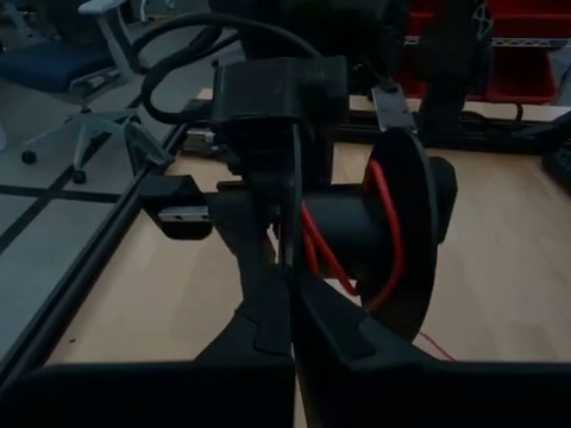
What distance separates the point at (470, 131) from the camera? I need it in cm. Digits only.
56.2
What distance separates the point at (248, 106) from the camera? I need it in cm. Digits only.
16.4
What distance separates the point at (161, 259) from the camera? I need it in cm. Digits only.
36.9
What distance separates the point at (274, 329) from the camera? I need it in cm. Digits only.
6.8
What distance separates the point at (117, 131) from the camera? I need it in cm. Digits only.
204.3
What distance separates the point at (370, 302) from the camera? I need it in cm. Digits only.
13.9
